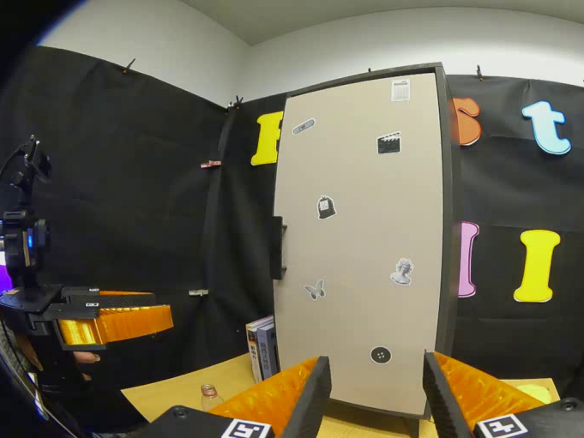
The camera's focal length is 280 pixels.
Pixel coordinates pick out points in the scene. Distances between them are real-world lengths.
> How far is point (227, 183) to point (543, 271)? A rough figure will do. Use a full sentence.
A straight line from point (227, 183) to point (543, 271) would be 1.4 m long.
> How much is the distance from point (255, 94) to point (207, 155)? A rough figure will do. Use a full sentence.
The segment joining point (255, 94) and point (207, 155) has a length of 0.5 m.
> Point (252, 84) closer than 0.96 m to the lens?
No.
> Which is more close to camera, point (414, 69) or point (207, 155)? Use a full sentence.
Looking at point (414, 69) and point (207, 155), the camera sits closer to point (414, 69).
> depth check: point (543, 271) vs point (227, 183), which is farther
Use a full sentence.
Measured from the camera, the farther of point (543, 271) and point (227, 183) is point (227, 183).
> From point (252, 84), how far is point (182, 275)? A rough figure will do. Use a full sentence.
The distance separating point (252, 84) and point (182, 275) is roughly 1.4 m.
